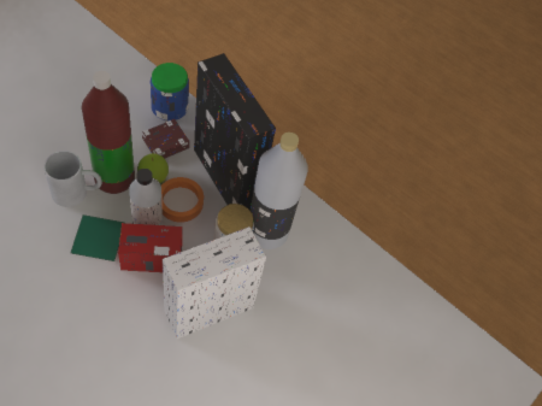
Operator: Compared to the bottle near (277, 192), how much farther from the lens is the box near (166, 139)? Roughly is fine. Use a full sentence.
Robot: How much farther the box near (166, 139) is than the bottle near (277, 192) from the camera: 26 centimetres.
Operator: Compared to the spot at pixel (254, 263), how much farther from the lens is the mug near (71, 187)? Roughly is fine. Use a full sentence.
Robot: How much farther the mug near (71, 187) is than the spot at pixel (254, 263) from the camera: 20 centimetres.
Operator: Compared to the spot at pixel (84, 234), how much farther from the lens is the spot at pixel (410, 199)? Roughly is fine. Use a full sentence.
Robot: How much farther the spot at pixel (410, 199) is than the spot at pixel (84, 234) from the camera: 124 centimetres.
